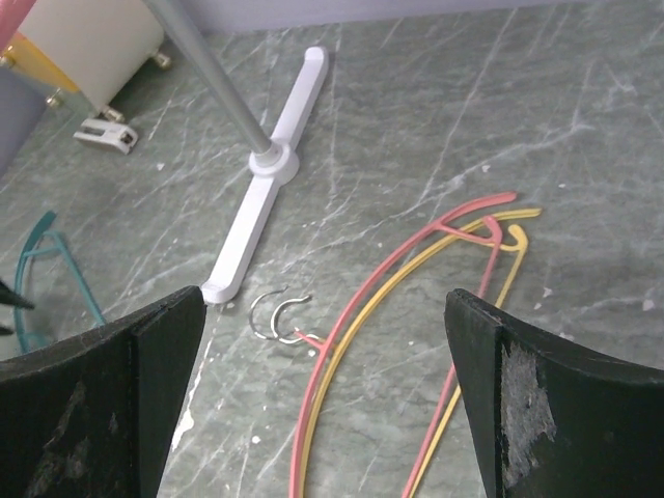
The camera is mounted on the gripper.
The fingertips would draw level with the metal hook seen at (259, 334) after a forward move of 11.8 cm.
The metal hook seen at (259, 334) lies to the gripper's left.
